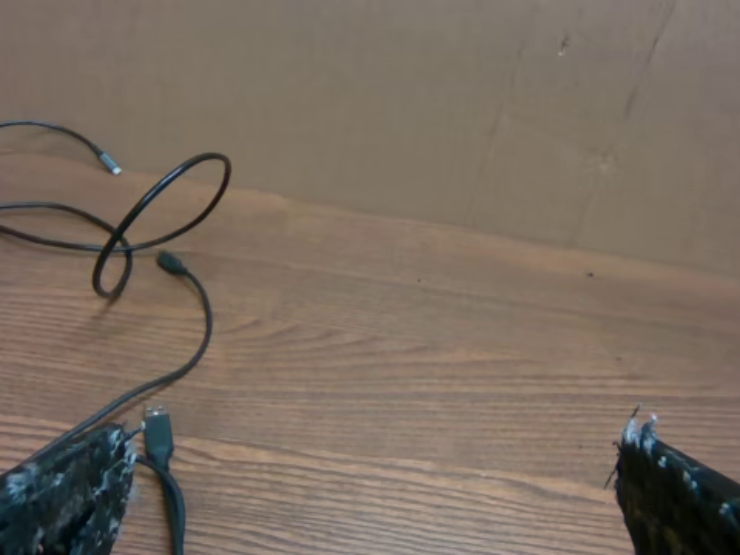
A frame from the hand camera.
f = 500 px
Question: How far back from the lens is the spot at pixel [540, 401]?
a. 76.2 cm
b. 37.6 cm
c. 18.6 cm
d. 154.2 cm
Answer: b.

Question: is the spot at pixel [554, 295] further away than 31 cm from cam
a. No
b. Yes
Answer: b.

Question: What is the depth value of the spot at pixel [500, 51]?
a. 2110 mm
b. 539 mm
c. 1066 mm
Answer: b.

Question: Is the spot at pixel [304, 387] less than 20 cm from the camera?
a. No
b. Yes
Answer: a.

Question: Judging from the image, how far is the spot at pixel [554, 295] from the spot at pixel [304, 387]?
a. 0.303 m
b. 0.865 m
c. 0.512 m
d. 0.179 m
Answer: a.

